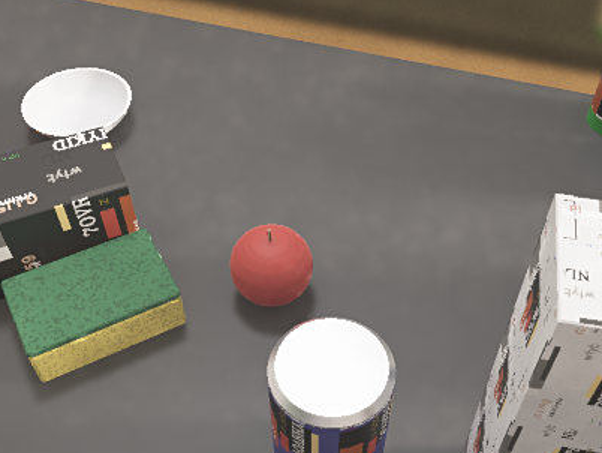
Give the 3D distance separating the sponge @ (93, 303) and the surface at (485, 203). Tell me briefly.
About 32.4 cm apart.
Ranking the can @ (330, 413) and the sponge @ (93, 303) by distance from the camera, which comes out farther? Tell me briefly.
It's the sponge.
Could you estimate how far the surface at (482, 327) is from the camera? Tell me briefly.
Its depth is about 53.7 cm.
